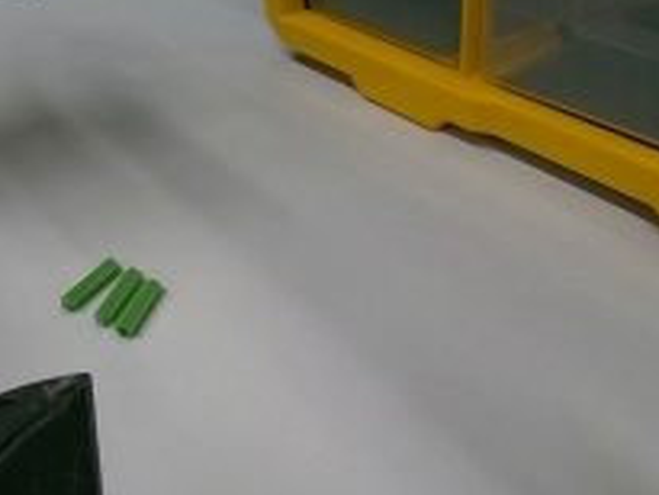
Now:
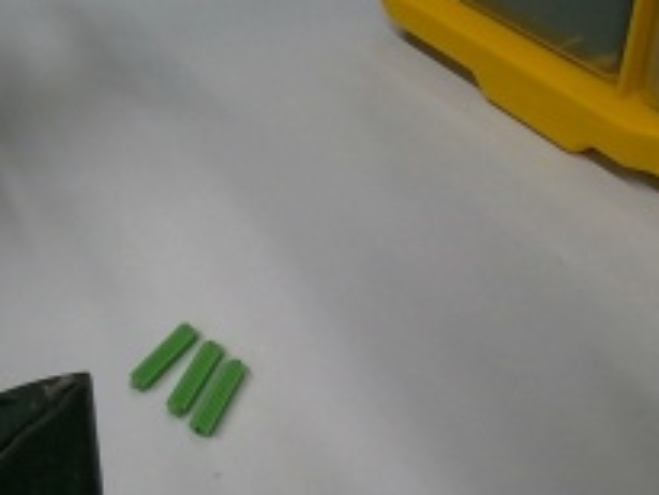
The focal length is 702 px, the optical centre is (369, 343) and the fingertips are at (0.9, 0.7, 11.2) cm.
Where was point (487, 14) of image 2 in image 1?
[359, 29]
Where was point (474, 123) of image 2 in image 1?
[354, 115]
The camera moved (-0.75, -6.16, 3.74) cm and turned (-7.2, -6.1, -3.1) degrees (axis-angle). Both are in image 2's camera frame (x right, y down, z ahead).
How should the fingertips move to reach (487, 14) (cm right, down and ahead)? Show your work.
Same point in image 1: (359, 29)
Lens distortion: small
With the camera's turn undone = (359, 29) rotated by (7.2, 6.1, 3.1) degrees = (457, -84)
Shift in y = -84 - 14 = -98 px
Pixels from centre = -84 - 343 = -427 px
Depth = (focal length * move down - pixels from centre * move ahead) / shift = (702 * (-6.16) - (-427) * 3.74) / (-98) = (-4324.32 - (-1596.98)) / (-98) = -2727.34 / (-98) = 27.8 cm
Right of the camera ~ 4.7 cm
Down from the camera ~ -13.2 cm
From the fingertips = (right, down, depth) - fingertips = (4.7, -13.2, 27.8) - (0.9, 0.7, 11.2) = (3.8, -13.9, 16.6) cm
Is that point where the fingertips would close? no
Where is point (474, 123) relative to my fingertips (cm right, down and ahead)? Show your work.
Same point in image 1: (354, 115)
Lens distortion: small
With the camera's turn undone = (354, 115) rotated by (7.2, 6.1, 3.1) degrees = (446, 13)
Shift in y = 13 - 123 = -110 px
Pixels from centre = 13 - 343 = -330 px
Depth = (focal length * move down - pixels from centre * move ahead) / shift = (702 * (-6.16) - (-330) * 3.74) / (-110) = (-4324.32 - (-1234.2)) / (-110) = -3090.12 / (-110) = 28.1 cm
Right of the camera = (x - centre x) * depth / focal length = (474 - 369) * 28.1 / 702 = 4.2 cm
Down from the camera = (y - centre y) * depth / focal length = (123 - 343) * 28.1 / 702 = -8.8 cm
From the fingertips = (right, down, depth) - fingertips = (4.2, -8.8, 28.1) - (0.9, 0.7, 11.2) = (3.3, -9.5, 16.9) cm
Is that point where the fingertips would close? no
